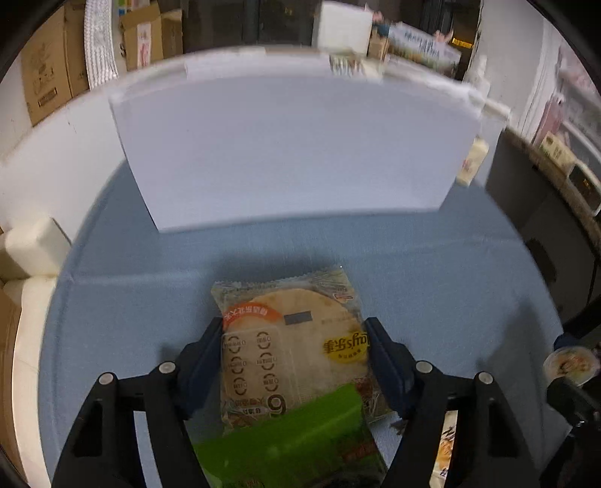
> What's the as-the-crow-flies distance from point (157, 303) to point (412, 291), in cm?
~18.5 cm
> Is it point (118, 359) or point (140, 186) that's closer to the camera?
point (118, 359)
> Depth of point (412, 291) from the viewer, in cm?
~15.9 cm
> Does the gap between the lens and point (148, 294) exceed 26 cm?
no
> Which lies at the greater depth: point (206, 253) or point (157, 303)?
point (206, 253)
